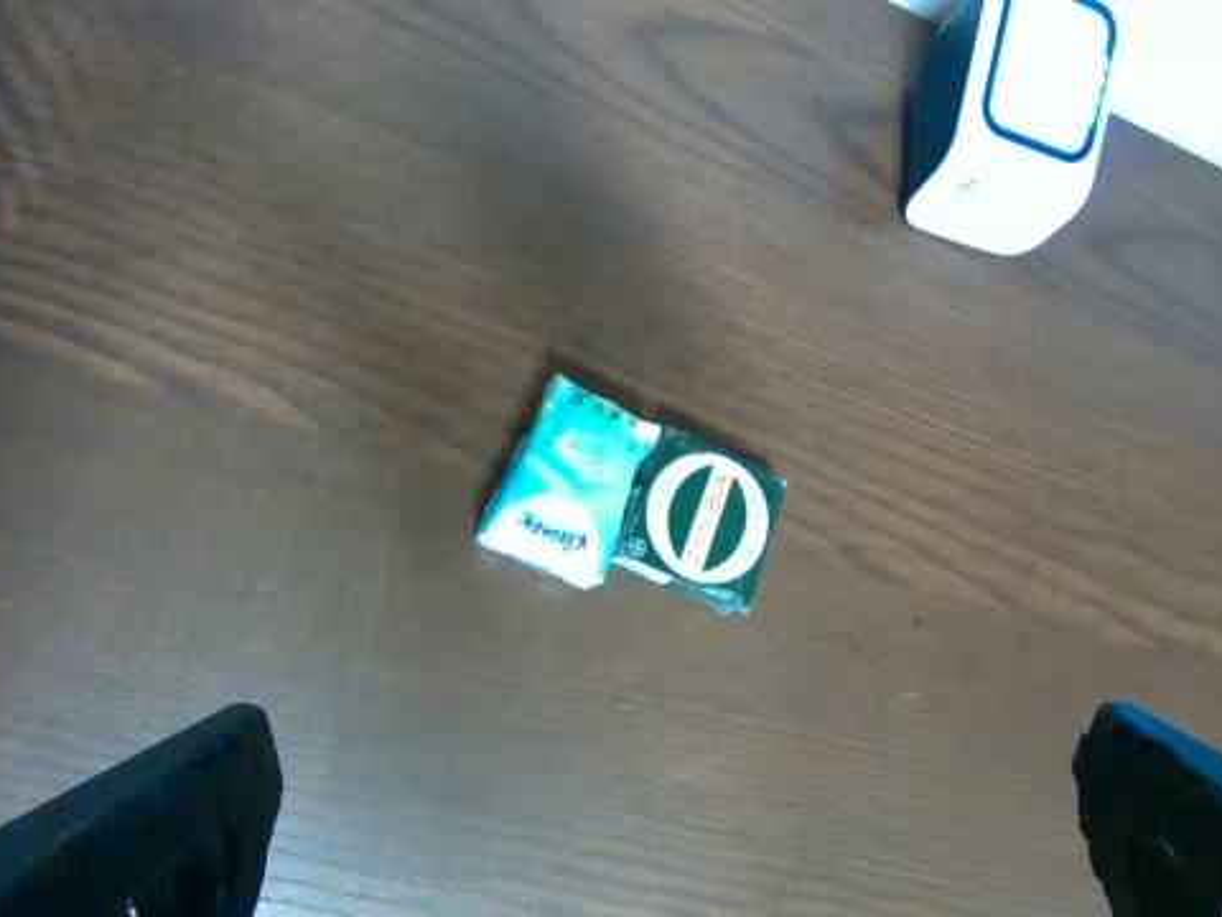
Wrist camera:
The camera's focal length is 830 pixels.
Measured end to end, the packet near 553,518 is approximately 7.2 cm.
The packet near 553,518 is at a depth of 32.7 cm.
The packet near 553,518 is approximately 4.8 cm in width.
